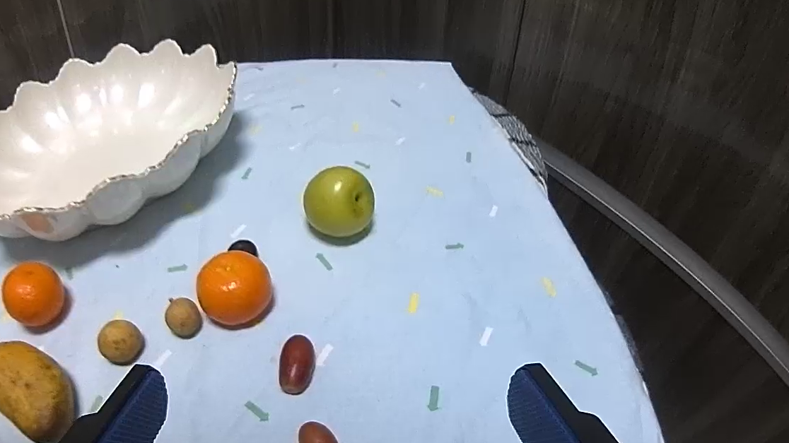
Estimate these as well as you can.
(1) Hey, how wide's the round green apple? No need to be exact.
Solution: 0.05 metres.
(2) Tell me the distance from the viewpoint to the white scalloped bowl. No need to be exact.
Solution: 0.40 metres.
